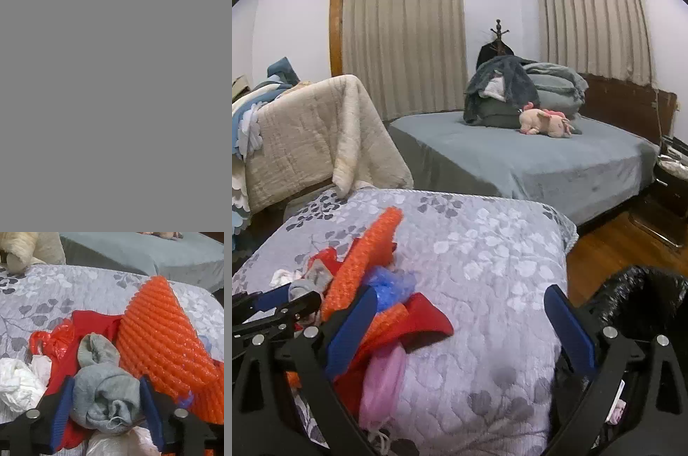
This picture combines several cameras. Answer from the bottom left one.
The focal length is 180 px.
the rolled grey sock @ (107,400) width across:
4 cm
d(the rolled grey sock @ (107,400), the red plastic bag @ (53,340)):
9 cm
